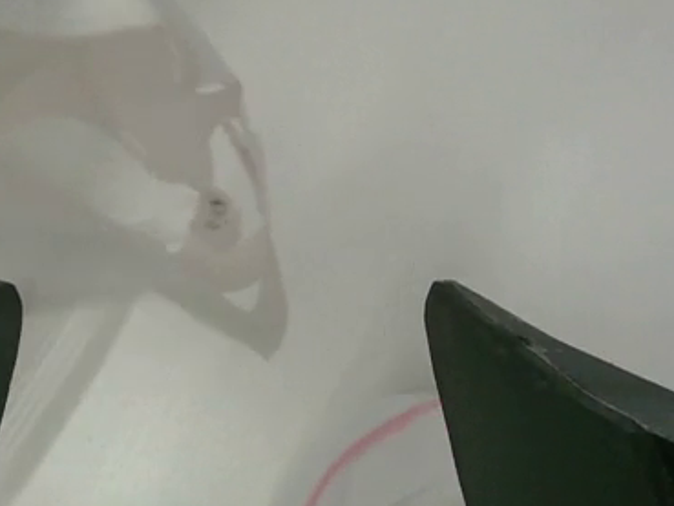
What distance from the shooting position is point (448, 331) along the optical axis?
14.2 centimetres

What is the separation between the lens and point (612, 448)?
0.085 meters

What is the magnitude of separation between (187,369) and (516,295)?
232 millimetres

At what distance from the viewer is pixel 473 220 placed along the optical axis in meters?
0.515

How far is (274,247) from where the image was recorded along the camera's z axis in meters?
0.536

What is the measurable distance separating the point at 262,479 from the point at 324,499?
0.043m

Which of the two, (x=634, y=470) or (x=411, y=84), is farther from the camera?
(x=411, y=84)

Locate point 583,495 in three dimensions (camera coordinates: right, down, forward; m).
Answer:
(0.029, 0.029, 0.092)

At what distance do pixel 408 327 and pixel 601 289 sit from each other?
0.405 ft

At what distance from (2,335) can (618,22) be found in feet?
1.752

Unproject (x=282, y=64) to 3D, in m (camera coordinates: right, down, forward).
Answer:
(-0.047, -0.160, 0.597)

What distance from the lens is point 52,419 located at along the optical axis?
1.708ft

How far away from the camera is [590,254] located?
491 mm

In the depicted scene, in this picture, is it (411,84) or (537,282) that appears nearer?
(537,282)

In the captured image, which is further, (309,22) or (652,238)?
(309,22)

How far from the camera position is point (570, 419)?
0.308 feet

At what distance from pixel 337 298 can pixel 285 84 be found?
19.2 cm

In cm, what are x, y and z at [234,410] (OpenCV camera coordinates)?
(-7.1, 10.8, 49.7)

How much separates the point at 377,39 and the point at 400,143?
0.335ft

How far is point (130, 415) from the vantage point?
0.510 m

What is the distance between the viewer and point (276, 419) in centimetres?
49.0

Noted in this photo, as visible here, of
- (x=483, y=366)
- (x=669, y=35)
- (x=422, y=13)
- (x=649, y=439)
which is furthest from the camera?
(x=422, y=13)

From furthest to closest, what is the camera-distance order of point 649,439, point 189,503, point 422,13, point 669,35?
1. point 422,13
2. point 669,35
3. point 189,503
4. point 649,439
